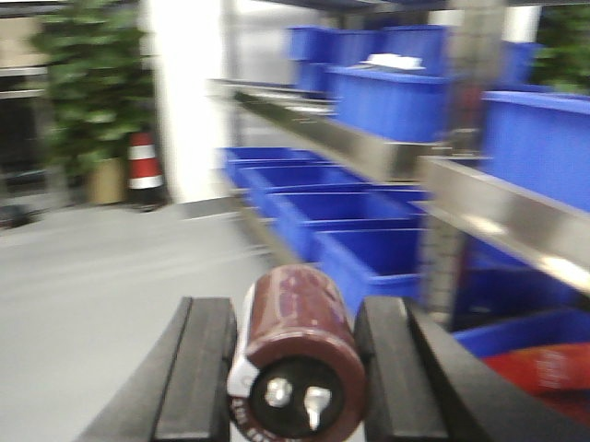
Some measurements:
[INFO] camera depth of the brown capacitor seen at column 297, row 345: 8.7 cm
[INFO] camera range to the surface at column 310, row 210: 195.6 cm
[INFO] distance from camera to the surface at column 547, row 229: 70.1 cm
